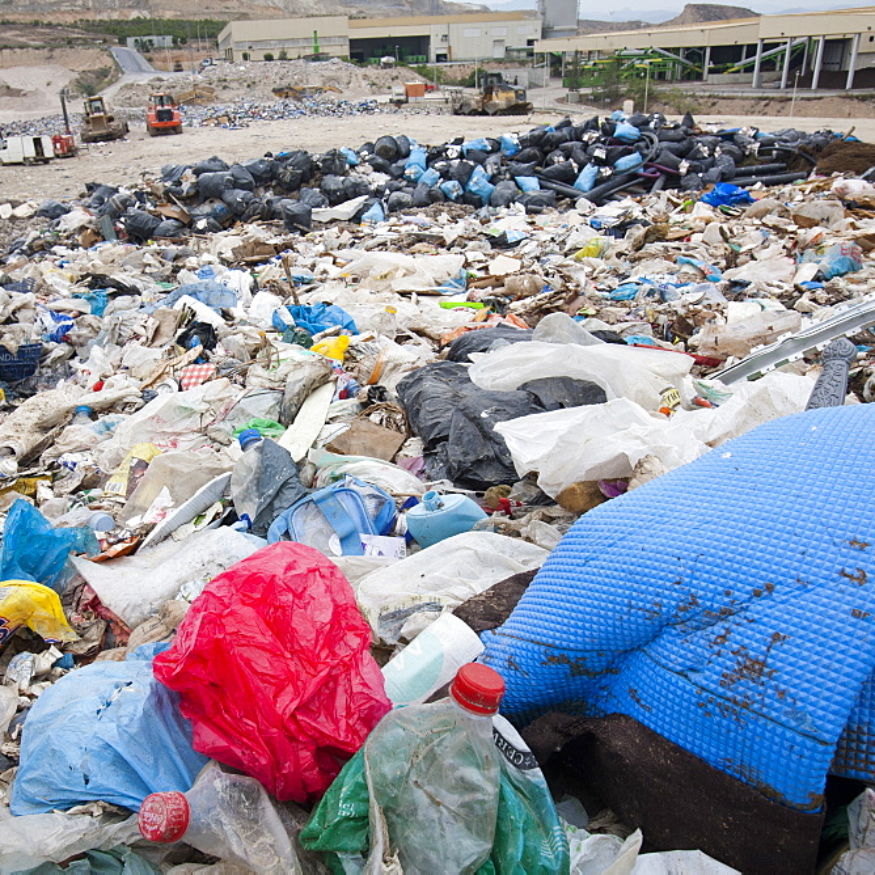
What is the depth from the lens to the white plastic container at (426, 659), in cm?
169.6
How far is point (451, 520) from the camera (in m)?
2.58
